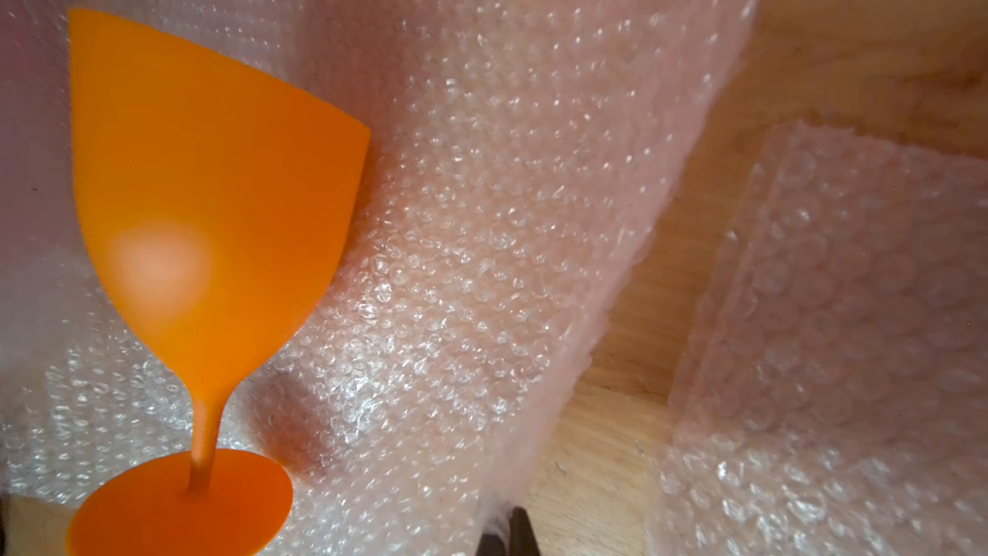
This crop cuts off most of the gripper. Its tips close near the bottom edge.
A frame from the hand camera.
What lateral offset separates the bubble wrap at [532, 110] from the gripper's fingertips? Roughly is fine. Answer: Estimate: 6 millimetres right.
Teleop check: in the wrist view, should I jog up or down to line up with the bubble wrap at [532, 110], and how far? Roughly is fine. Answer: The bubble wrap at [532, 110] is 93 millimetres up.
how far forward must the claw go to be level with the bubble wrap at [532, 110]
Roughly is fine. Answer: About 86 millimetres, forward only.
